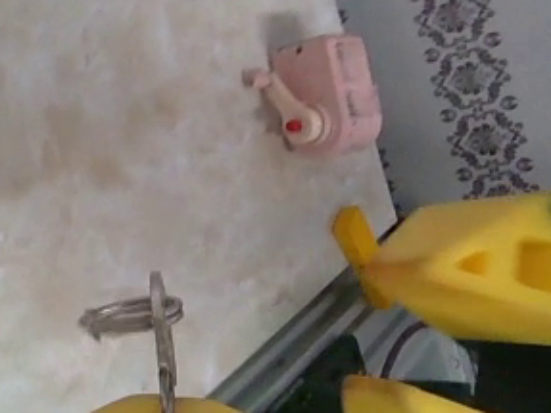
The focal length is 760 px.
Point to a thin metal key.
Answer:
[166,371]

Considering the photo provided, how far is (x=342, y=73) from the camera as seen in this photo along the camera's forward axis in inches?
21.60

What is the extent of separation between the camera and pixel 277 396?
1.696ft

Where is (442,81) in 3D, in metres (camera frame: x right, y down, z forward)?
(0.154, -0.118, 0.733)

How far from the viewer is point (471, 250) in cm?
15.5

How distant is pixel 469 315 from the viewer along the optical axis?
17.6 centimetres

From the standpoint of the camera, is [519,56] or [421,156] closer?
[519,56]

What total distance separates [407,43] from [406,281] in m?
0.613

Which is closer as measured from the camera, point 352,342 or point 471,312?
point 471,312

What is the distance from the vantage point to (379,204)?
0.695 m

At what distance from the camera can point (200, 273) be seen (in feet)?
1.570

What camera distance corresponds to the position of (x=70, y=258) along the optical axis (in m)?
0.390

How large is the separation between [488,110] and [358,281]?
0.704 ft

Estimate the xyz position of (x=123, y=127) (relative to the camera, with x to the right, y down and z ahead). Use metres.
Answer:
(-0.089, -0.046, 0.436)

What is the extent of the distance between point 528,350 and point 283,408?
1.078 feet

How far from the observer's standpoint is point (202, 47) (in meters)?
0.508

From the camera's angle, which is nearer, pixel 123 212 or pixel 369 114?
pixel 123 212

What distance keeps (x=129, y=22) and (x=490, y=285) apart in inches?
13.68
